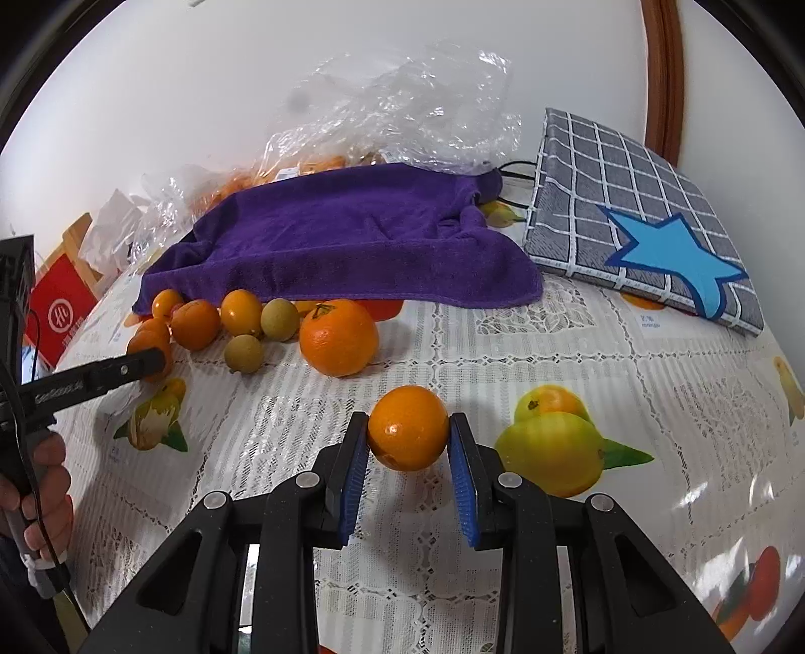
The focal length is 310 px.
For a 0.07 m opening, is the large orange at (339, 339) narrow enough? Return a boolean.
true

Which sits in front relative to the camera, the blue star at (666, 246) or the large orange at (339, 339)?
large orange

